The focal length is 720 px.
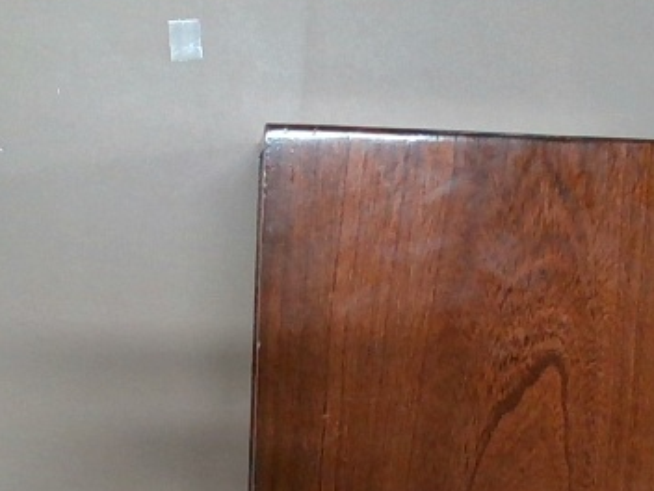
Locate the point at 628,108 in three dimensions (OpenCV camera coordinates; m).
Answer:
(0.235, -0.106, 0.601)

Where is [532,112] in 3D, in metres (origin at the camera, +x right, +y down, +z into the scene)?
(0.159, -0.103, 0.592)

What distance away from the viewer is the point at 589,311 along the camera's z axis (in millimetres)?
392

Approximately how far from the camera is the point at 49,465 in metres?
0.57

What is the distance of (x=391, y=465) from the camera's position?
1.267 feet

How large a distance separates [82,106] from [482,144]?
320 mm

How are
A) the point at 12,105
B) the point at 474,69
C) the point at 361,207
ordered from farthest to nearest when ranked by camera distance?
1. the point at 474,69
2. the point at 12,105
3. the point at 361,207

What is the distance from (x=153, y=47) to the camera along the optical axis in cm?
55.1

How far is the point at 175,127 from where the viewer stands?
0.56m

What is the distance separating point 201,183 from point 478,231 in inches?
10.13

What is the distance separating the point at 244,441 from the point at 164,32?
0.33m

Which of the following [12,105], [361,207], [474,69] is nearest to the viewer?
[361,207]

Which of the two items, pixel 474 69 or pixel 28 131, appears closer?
pixel 28 131

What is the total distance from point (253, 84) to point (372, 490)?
32.2 cm

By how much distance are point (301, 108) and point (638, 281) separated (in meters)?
0.28

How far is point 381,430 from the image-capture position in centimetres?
38.3

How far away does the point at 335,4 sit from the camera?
0.57m

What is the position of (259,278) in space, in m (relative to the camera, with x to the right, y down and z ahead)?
(-0.035, 0.017, 0.370)

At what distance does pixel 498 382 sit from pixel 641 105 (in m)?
0.32

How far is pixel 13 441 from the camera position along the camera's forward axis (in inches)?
22.08

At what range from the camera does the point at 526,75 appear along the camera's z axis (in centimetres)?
58.9

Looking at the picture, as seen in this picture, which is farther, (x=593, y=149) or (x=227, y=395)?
(x=227, y=395)

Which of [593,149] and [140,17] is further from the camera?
[140,17]
